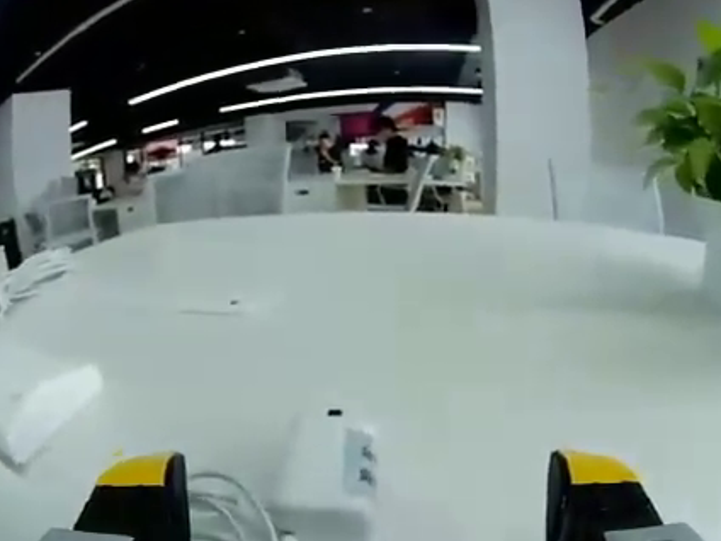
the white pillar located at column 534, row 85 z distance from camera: 7.1 feet
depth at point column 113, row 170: 14.1 feet
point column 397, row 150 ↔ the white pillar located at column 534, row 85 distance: 4.7 feet
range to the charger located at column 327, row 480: 0.3 feet
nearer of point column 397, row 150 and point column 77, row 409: Point column 77, row 409
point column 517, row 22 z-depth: 6.6 feet
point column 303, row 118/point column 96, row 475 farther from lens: Point column 303, row 118
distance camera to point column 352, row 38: 12.0 feet
